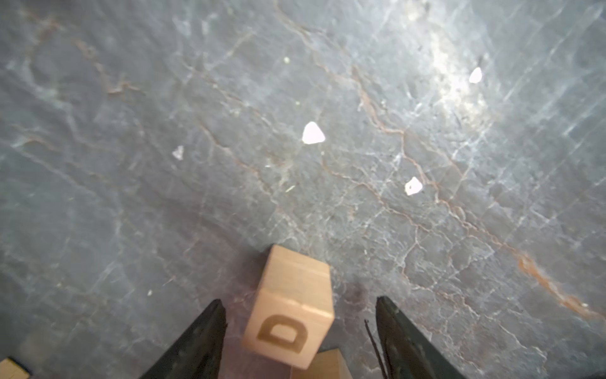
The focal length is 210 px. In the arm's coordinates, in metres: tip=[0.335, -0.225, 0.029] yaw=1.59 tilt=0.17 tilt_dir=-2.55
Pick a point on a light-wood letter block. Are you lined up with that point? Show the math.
Light-wood letter block: at (293, 311)
Going straight down, the gripper lands at: (300, 308)
Offset right in the image ≈ -0.002 m
Offset up in the image ≈ 0.011 m
Image right, in the arm's axes = (cos(yaw), sin(yaw)) = (cos(1.59), sin(1.59)) = (-0.019, 1.000)
Image up, in the arm's axes = (-sin(yaw), cos(yaw)) = (-1.000, -0.019)
Move = offset right × image right + offset up × image up = -0.002 × (-0.019, 1.000) + 0.011 × (-1.000, -0.019) = (-0.011, -0.002) m
New position = tip + move = (0.335, -0.225) + (-0.011, -0.002) = (0.324, -0.227) m
Distance to move = √((-0.011)² + (-0.002)²) = 0.011 m
Lined up (within 0.02 m)? 0.011 < 0.02, so yes
